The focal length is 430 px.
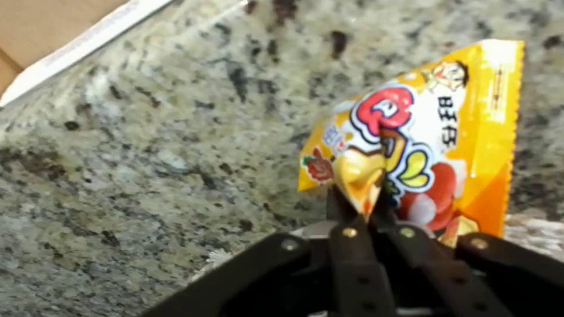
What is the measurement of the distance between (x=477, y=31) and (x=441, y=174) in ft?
0.171

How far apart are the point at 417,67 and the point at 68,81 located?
15.1 cm

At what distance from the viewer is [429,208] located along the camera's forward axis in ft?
0.467

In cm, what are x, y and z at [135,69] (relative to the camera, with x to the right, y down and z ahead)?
(-6.0, -3.6, 17.8)

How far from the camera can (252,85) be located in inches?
6.94

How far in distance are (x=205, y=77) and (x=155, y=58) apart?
0.81 inches

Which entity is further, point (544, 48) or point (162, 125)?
point (162, 125)

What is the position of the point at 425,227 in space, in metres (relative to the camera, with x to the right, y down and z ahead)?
(0.047, 0.023, 0.142)

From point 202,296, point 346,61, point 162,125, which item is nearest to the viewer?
point 202,296

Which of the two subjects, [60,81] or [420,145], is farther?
[60,81]

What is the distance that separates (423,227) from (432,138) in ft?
0.096

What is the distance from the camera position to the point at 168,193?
22.9 cm

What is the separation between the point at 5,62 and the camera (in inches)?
12.56

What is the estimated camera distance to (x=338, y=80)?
0.170 meters

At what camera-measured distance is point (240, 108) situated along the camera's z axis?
185 millimetres

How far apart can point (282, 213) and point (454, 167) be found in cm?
10.8

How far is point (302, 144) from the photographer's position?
19.3cm

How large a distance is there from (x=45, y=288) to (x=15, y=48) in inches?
7.02

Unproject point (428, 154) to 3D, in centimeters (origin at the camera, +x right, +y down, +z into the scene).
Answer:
(4.7, -0.1, 14.1)

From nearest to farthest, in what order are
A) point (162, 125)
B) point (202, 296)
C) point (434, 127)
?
point (202, 296), point (434, 127), point (162, 125)

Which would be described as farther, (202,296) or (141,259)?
(141,259)

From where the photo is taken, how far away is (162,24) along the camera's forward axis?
0.172 meters

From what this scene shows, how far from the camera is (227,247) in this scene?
255mm
